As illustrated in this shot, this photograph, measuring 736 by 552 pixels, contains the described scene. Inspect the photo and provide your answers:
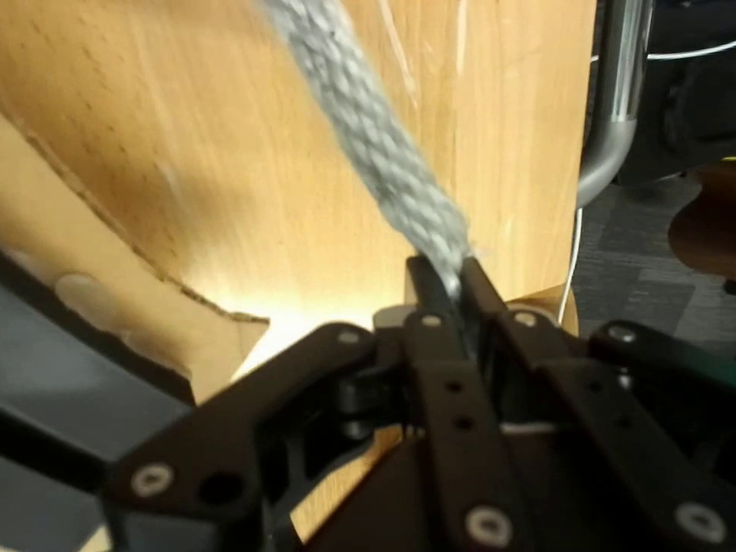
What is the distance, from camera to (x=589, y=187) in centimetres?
33.2

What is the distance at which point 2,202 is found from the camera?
141mm

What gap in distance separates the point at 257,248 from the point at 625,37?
0.231m

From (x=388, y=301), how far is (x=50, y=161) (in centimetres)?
16.6

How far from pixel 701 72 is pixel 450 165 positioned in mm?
367

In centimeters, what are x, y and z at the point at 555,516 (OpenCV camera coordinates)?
(2.7, 3.4, 8.1)

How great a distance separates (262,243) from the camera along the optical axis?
0.236m

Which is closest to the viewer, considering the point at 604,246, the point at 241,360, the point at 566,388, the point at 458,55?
the point at 566,388

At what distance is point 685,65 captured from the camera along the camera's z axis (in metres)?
0.485

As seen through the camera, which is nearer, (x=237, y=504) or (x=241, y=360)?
(x=237, y=504)

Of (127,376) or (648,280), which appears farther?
(648,280)

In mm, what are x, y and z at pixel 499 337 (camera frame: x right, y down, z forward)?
(31, 15, 133)

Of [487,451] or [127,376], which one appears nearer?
[487,451]

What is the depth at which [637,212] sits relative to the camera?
158.7 centimetres

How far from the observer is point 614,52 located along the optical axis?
0.309m

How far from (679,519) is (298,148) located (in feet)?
0.614

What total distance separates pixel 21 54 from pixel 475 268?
0.519ft

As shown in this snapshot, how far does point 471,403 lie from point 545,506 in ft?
0.062

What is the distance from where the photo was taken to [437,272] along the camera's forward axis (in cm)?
16.3

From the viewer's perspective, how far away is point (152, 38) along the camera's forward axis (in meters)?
0.189

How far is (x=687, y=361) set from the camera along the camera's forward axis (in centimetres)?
11.5

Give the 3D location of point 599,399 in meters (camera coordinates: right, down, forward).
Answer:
(0.039, 0.021, 0.096)

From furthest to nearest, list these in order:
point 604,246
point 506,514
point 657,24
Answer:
point 604,246, point 657,24, point 506,514
